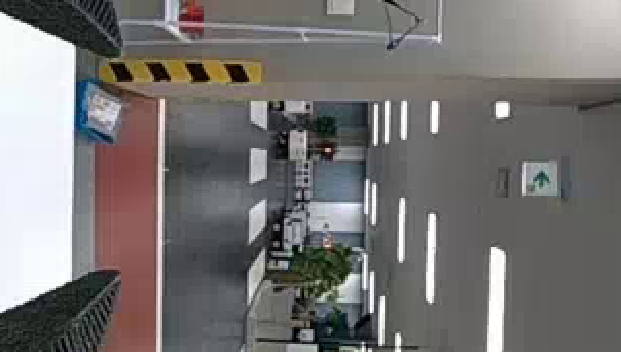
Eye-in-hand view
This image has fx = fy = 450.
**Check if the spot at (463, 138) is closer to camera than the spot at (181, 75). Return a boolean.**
false

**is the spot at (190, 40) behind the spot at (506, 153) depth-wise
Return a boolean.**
false

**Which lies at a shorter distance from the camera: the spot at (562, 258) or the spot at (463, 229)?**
the spot at (562, 258)

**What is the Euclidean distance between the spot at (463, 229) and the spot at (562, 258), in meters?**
about 2.08 m

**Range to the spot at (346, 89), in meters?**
about 2.36 m

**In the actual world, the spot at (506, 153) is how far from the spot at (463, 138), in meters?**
about 1.23 m

